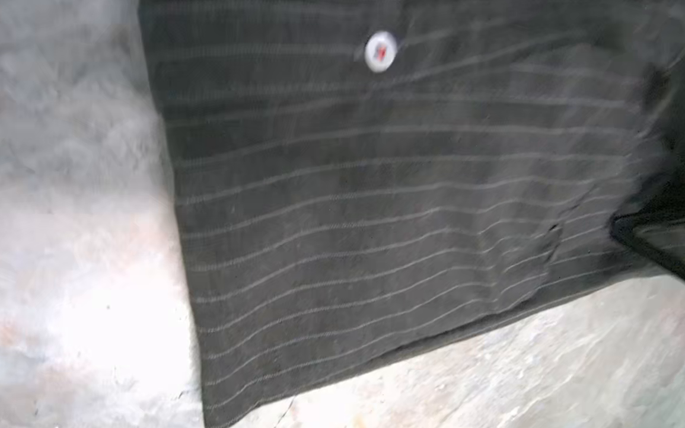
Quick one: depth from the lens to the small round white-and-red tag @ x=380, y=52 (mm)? 150 millimeters
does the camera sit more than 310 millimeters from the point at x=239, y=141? no
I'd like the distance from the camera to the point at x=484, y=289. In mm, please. 223 millimeters
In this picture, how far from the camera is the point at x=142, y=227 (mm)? 151 millimeters
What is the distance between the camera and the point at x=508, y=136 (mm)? 179 millimeters
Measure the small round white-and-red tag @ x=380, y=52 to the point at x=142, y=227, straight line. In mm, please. 107 millimeters
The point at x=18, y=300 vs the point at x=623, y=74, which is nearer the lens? the point at x=18, y=300
